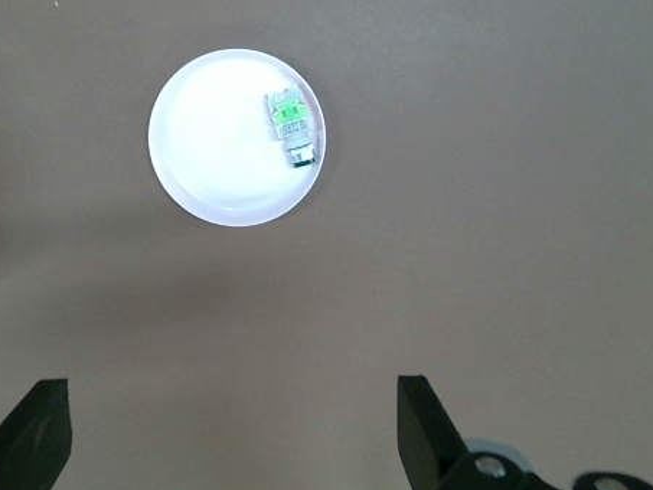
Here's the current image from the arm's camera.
Which direction, up or down in its own view, must the hand go to point right at the white plate at (219, 160)?
Up
Depth estimate for the white plate at (219, 160), please. (Unit: centimetres)
59.7 centimeters
What is the lateral distance, with direction, from the gripper tips to the white plate at (219, 160) in centimetres?
Left 3.8 centimeters
